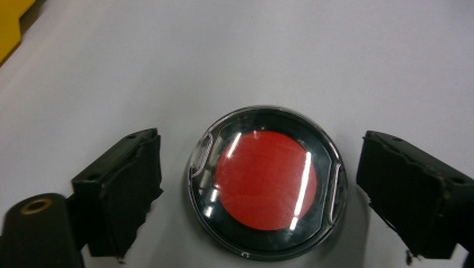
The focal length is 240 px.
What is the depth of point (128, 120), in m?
0.116
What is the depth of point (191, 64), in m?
0.130
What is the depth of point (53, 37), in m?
0.140
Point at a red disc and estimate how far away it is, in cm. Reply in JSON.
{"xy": [265, 172], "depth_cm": 9.6}
